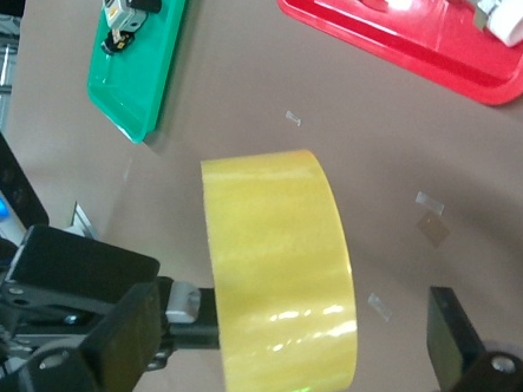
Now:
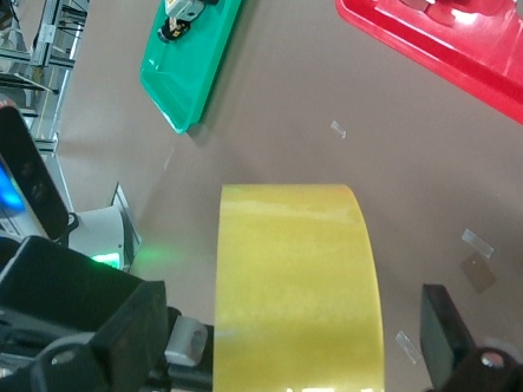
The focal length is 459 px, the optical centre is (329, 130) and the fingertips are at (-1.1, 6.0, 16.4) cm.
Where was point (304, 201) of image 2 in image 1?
[274, 165]
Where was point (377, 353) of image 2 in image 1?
[345, 278]
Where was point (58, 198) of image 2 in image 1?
[38, 203]
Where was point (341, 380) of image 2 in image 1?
[322, 304]
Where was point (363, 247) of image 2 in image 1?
[326, 194]
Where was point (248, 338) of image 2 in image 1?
[243, 278]
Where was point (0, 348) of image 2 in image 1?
[15, 331]
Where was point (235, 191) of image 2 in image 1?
[214, 164]
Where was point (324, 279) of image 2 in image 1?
[300, 219]
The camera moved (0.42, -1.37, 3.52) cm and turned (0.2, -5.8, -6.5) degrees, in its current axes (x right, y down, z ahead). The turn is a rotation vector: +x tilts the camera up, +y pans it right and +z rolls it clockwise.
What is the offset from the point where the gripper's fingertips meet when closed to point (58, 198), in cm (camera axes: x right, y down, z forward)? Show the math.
Match in image 1: (38, 203)
Lens distortion: small
Without the rotation = (38, 203) rotated by (-0.2, 5.8, 6.5) degrees = (93, 171)
Parallax in x = 93 - 58 = 35 px
Pixels from centre = 93 - 329 = -236 px
Depth = (focal length * move right - pixels from centre * move ahead) / parallax = (459 * 0.42 - (-236) * 3.52) / 35 = (192.78 - (-830.72)) / 35 = 1023.5 / 35 = 29.2 cm
Right of the camera ≈ -17.5 cm
Down from the camera ≈ 4.4 cm
From the fingertips = (right, down, depth) - fingertips = (-17.5, 4.4, 29.2) - (-1.1, 6.0, 16.4) = (-16.4, -1.6, 12.8) cm
Is that point where the fingertips would close? no
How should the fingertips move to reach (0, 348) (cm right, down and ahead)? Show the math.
Match in image 1: (15, 331)
Lens distortion: small
Without the rotation = (15, 331) rotated by (-0.2, 5.8, 6.5) degrees = (60, 288)
Parallax in x = 60 - 0 = 60 px
Pixels from centre = 60 - 329 = -269 px
Depth = (focal length * move right - pixels from centre * move ahead) / parallax = (459 * 0.42 - (-269) * 3.52) / 60 = (192.78 - (-946.88)) / 60 = 1139.66 / 60 = 19.0 cm
Right of the camera ≈ -13.8 cm
Down from the camera ≈ 9.2 cm
From the fingertips = (right, down, depth) - fingertips = (-13.8, 9.2, 19.0) - (-1.1, 6.0, 16.4) = (-12.7, 3.2, 2.6) cm
Is that point where the fingertips would close? no
